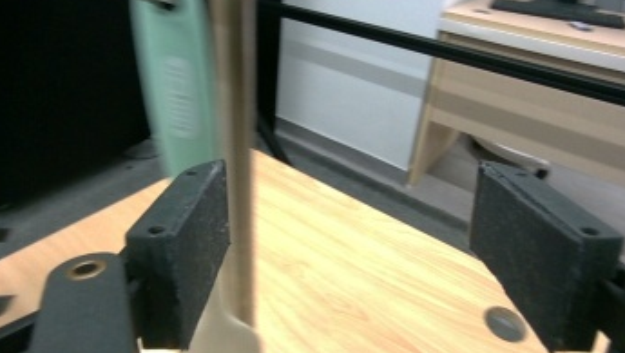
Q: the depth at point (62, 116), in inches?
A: 58.3
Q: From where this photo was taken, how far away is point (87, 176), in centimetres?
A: 172.9
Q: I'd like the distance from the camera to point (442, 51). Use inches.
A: 42.2
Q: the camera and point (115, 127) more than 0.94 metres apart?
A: Yep.
